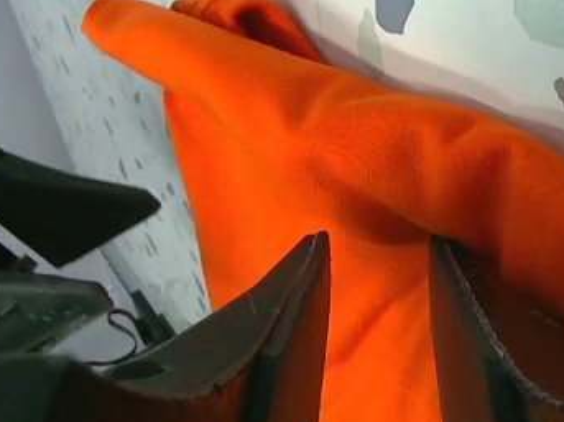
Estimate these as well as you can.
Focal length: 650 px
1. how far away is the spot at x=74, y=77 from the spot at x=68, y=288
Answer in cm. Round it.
It's about 31 cm.
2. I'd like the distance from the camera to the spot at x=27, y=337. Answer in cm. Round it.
About 28 cm.
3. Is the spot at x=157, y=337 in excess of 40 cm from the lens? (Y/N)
Y.
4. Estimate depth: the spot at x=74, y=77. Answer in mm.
The spot at x=74, y=77 sits about 537 mm away.
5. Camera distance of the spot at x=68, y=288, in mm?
I'd estimate 269 mm.
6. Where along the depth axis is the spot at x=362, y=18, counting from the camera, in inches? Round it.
Maybe 6 in.
